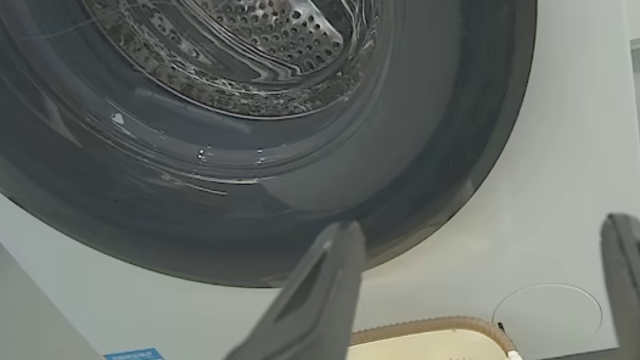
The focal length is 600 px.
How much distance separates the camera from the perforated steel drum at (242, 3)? Looks like 519 mm.
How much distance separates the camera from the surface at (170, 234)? Looks like 546 mm.
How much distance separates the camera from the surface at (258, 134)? Looks like 540 mm.
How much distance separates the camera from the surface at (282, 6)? Looks like 507 mm.
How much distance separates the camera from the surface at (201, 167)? Looks like 541 mm.
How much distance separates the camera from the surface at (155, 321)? Looks like 665 mm.
